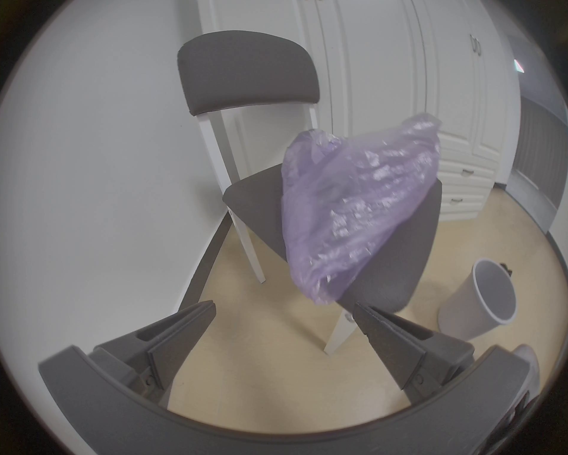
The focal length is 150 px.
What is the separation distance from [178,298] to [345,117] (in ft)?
3.018

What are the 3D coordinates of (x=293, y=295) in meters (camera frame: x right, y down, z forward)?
(0.035, 0.262, 0.566)

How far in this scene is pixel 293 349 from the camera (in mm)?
411

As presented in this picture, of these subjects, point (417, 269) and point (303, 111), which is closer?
point (417, 269)

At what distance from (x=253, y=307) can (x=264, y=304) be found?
0.151 feet

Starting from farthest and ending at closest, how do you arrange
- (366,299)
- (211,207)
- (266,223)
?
1. (211,207)
2. (266,223)
3. (366,299)

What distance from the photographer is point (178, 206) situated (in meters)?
0.548

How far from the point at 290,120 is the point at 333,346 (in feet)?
2.258

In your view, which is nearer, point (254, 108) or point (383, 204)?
point (383, 204)

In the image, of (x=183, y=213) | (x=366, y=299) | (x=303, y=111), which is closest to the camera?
(x=366, y=299)

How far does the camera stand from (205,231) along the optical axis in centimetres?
72.4

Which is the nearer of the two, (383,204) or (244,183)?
(383,204)

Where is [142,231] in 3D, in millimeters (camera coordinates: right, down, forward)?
(-443, 13, 374)

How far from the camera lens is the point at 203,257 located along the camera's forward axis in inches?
26.68

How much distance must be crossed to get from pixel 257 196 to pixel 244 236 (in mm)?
231

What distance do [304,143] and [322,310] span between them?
522 mm

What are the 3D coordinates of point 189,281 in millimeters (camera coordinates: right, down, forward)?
(-398, 225, 563)

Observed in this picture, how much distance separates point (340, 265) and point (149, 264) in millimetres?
561

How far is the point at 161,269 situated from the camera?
1.430 feet

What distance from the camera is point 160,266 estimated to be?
43.5cm

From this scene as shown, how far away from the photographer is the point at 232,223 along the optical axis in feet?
3.322

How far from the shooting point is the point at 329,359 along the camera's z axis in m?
0.370

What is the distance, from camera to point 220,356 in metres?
0.406
